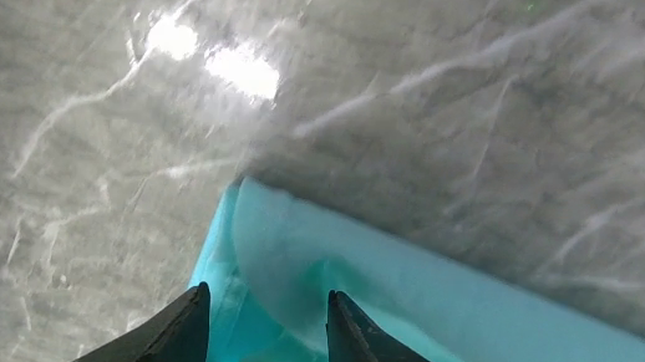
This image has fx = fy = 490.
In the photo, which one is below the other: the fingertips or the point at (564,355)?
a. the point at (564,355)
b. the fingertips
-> a. the point at (564,355)
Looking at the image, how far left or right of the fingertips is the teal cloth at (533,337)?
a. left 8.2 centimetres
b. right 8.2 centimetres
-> b. right 8.2 centimetres
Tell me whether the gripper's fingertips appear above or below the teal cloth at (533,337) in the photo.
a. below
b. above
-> b. above
